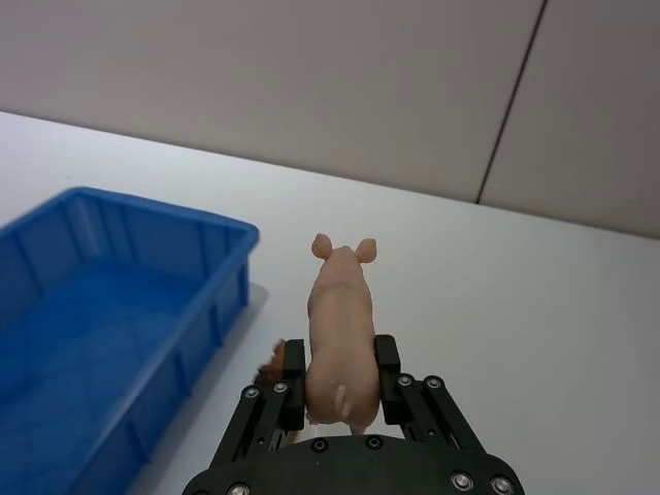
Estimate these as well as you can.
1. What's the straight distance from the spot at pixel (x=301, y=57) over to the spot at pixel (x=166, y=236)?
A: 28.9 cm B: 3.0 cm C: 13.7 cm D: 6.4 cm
A
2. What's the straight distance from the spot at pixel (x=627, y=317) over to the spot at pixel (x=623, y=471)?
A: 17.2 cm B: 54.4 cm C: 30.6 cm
A
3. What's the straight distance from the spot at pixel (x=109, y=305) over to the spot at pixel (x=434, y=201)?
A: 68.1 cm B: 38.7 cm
B
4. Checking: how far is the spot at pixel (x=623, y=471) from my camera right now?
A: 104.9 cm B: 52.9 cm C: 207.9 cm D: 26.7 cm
D
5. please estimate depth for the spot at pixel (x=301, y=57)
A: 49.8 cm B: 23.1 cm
A
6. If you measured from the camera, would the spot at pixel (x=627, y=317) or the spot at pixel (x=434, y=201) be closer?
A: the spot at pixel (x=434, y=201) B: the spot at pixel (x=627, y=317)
B
